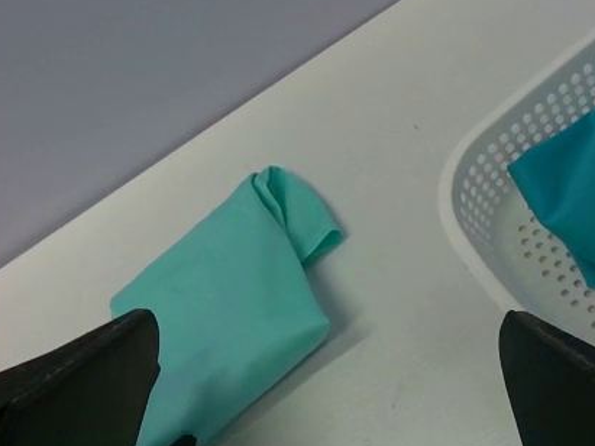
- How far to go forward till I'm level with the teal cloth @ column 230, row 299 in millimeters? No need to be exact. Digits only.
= 208
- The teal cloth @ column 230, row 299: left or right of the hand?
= left
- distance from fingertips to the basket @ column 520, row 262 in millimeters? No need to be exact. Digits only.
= 335
